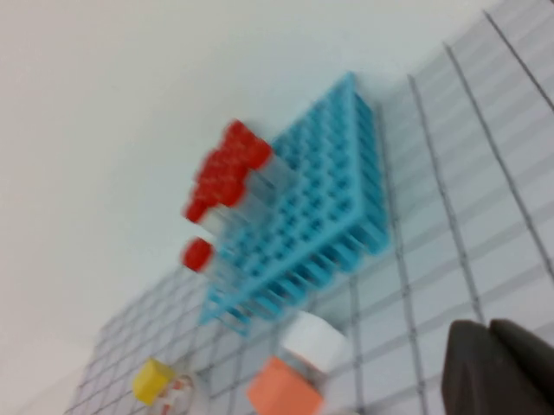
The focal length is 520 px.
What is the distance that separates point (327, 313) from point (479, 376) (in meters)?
0.357

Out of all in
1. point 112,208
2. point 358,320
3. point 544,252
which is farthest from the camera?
point 112,208

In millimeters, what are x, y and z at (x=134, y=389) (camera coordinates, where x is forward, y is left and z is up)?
(562, 145, -188)

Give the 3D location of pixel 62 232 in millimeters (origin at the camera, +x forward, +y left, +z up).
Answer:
(798, 314, -27)

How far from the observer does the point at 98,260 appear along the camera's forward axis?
32.69 inches

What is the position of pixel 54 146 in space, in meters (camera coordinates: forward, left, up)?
(0.703, 0.288, 0.091)

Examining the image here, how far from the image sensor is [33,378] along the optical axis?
1.027 metres

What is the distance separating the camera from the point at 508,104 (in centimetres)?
44.0

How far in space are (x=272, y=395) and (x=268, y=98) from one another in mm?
382

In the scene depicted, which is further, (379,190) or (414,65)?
(414,65)

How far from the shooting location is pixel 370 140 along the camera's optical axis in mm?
551

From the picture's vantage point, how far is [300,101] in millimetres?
643

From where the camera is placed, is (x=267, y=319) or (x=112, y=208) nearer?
(x=267, y=319)

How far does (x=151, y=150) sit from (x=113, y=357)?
29.7cm

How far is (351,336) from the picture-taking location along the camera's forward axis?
0.402 metres

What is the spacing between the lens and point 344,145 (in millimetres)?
515

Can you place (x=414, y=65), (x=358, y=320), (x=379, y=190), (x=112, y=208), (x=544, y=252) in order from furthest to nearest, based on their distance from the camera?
1. (x=112, y=208)
2. (x=414, y=65)
3. (x=379, y=190)
4. (x=358, y=320)
5. (x=544, y=252)

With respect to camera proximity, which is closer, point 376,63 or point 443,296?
point 443,296

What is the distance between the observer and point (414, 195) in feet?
1.497

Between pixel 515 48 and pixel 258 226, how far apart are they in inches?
11.31

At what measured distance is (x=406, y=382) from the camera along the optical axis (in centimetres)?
33.9

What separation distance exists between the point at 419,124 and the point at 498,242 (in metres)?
0.200

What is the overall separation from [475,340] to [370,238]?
0.337 metres
